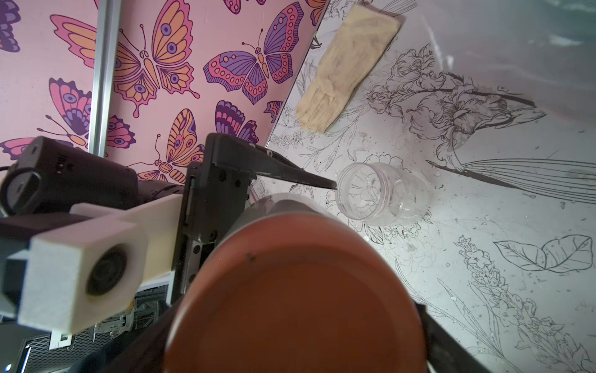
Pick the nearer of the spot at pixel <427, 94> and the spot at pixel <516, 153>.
Closer: the spot at pixel <516, 153>
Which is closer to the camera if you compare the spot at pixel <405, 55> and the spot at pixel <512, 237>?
Should be the spot at pixel <512, 237>.
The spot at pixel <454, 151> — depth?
276 mm or so.
